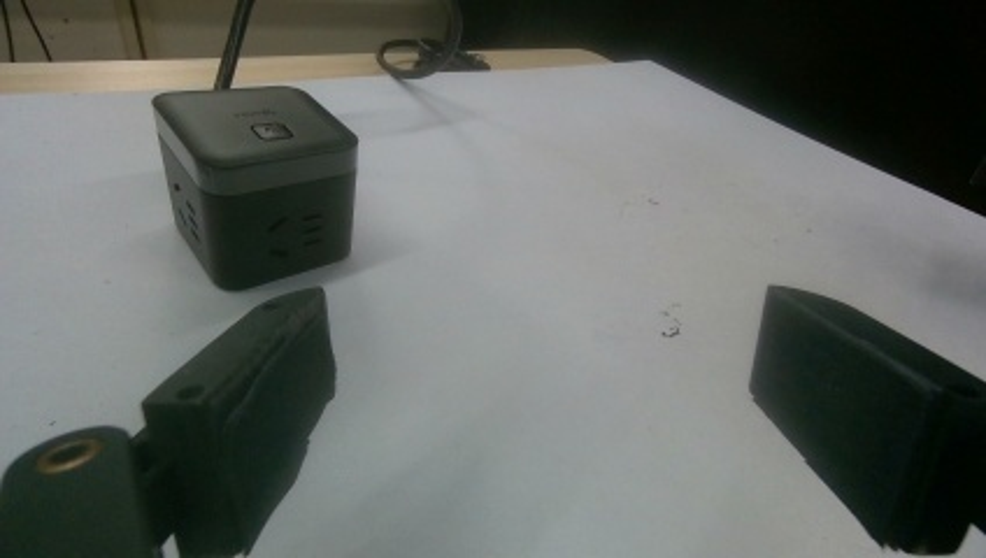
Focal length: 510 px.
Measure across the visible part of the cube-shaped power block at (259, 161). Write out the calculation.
Real size ≈ 7.8 cm
Endpoints: (252, 89), (271, 279)
Apparent size = √((271 − 252)² + (279 − 89)²) = 191 px
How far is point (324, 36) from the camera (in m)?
1.499
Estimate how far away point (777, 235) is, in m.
0.346
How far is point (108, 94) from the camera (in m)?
0.288
